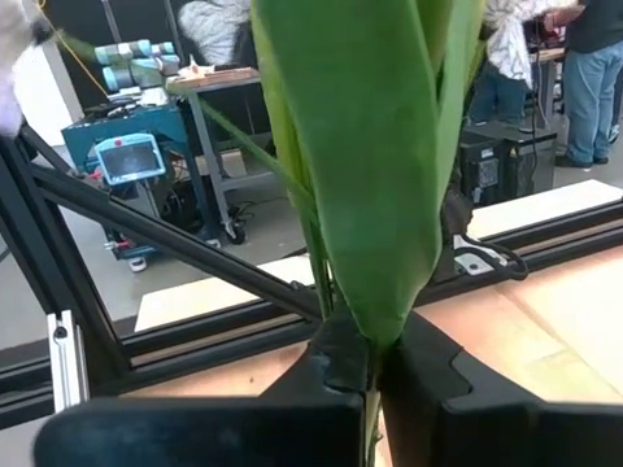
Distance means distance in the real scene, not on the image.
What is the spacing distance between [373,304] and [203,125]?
223.2cm

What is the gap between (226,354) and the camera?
43.0 centimetres

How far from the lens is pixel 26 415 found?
40.0 cm

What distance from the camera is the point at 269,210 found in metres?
2.76

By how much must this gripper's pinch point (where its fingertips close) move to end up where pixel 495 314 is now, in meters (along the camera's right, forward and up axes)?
(0.176, 0.317, -0.066)

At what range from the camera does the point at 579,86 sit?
216.9 cm

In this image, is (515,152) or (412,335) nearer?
(412,335)

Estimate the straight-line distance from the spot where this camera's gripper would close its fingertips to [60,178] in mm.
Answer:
311

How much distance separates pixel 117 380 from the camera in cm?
41.3

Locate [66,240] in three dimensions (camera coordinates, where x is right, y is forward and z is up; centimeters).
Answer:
(-20.2, 35.6, -0.6)

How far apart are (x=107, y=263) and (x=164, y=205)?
0.48m

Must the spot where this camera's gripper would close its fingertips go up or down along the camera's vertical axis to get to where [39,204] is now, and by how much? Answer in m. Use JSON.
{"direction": "up", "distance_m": 0.042}

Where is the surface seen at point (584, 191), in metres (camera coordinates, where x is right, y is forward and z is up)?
(0.431, 0.631, 0.067)

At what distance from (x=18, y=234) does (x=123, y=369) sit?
16.0 cm

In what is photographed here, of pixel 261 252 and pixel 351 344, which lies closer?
pixel 351 344

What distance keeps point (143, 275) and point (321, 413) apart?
245.8 centimetres

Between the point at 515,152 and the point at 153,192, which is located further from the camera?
the point at 153,192

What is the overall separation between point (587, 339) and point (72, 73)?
3.90 m

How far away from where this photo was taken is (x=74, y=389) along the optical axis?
351 millimetres

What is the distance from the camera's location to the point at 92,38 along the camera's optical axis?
3.10 meters

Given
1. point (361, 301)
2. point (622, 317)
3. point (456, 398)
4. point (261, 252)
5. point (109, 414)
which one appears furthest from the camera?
point (261, 252)

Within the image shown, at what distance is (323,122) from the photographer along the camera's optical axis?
61 mm

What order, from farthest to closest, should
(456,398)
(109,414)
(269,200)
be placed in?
(269,200) > (456,398) > (109,414)

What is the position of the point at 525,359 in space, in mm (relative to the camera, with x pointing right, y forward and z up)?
(193, 365, -114)

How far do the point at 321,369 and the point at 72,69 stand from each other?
13.071 ft

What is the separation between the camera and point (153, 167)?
215.9 cm

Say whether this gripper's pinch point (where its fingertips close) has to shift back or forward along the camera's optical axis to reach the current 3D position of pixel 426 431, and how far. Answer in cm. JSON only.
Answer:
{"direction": "back", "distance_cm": 4.5}
